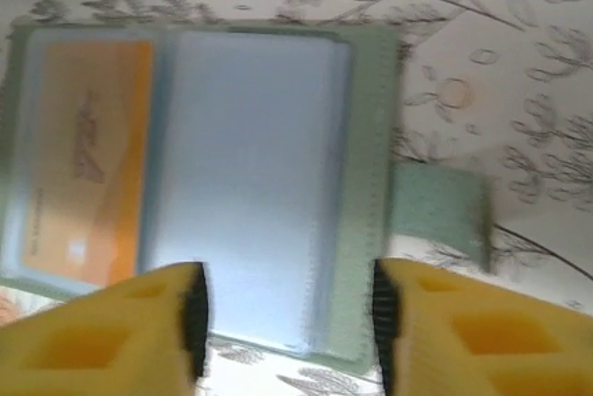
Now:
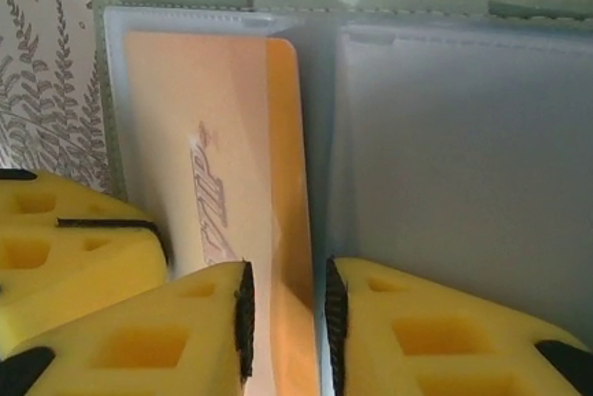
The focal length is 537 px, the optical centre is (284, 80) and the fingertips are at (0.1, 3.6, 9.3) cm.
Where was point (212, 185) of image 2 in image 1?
[89, 125]
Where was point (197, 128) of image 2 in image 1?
[86, 94]
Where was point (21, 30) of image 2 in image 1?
out of view
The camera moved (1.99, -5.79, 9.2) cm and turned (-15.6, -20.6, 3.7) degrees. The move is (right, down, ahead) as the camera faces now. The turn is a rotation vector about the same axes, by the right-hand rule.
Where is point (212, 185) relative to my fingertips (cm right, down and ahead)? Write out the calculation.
Same point in image 1: (89, 125)
Lens distortion: small
Without the rotation = (89, 125) rotated by (15.6, 20.6, -3.7) degrees = (288, -16)
Shift in y = -16 − 185 = -201 px
Pixels from centre = -16 − 80 = -96 px
Depth = (focal length × move down − pixels from centre × move ahead) ÷ shift = (537 × (-5.79) − (-96) × 9.2) ÷ (-201) = (-3109.23 − (-883.2)) ÷ (-201) = -2226.03 ÷ (-201) = 11.1 cm
Right of the camera = (x − centre x) × depth ÷ focal length = (212 − 284) × 11.1 ÷ 537 = -1.5 cm
Down from the camera = (y − centre y) × depth ÷ focal length = (185 − 80) × 11.1 ÷ 537 = 2.2 cm
From the fingertips = (right, down, depth) − fingertips = (-1.5, 2.2, 11.1) − (0.1, 3.6, 9.3) = (-1.6, -1.4, 1.8) cm
Between the fingers? no
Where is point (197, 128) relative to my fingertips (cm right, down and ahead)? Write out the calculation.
Same point in image 1: (86, 94)
Lens distortion: small
Without the rotation = (86, 94) rotated by (15.6, 20.6, -3.7) degrees = (282, -46)
Shift in y = -46 − 128 = -174 px
Pixels from centre = -46 − 80 = -126 px
Depth = (focal length × move down − pixels from centre × move ahead) ÷ shift = (537 × (-5.79) − (-126) × 9.2) ÷ (-174) = (-3109.23 − (-1159.2)) ÷ (-174) = -1950.03 ÷ (-174) = 11.2 cm
Right of the camera = (x − centre x) × depth ÷ focal length = (197 − 284) × 11.2 ÷ 537 = -1.8 cm
Down from the camera = (y − centre y) × depth ÷ focal length = (128 − 80) × 11.2 ÷ 537 = 1.0 cm
From the fingertips = (right, down, depth) − fingertips = (-1.8, 1.0, 11.2) − (0.1, 3.6, 9.3) = (-1.9, -2.6, 1.9) cm
Between the fingers? no
